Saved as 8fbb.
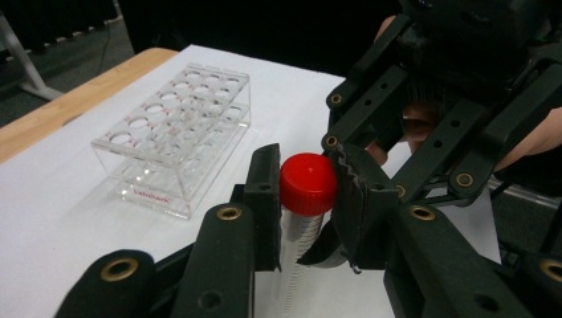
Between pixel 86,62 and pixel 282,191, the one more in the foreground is pixel 282,191.
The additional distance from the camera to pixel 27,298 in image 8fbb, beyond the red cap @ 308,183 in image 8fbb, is 13.2 cm.
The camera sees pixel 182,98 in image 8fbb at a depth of 29.3 cm.
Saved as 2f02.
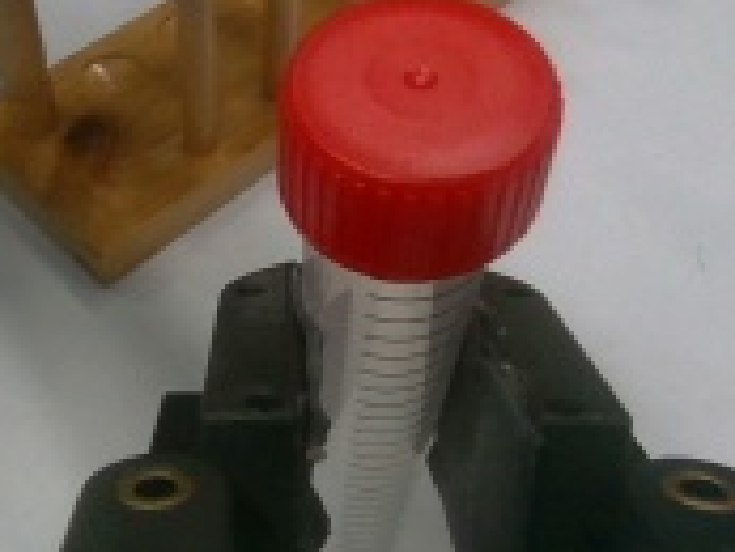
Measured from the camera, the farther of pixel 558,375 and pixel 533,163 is pixel 558,375.
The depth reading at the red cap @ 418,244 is 5.5 cm.
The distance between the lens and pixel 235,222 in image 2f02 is 25.8 cm.
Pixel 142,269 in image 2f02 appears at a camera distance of 24.5 cm.
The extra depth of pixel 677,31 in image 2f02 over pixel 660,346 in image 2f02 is 8.2 cm.
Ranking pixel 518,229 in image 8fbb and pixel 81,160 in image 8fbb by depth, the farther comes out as pixel 518,229 in image 8fbb.
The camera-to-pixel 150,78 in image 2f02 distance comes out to 26.9 cm.
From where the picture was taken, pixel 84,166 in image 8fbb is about 31.4 cm away.
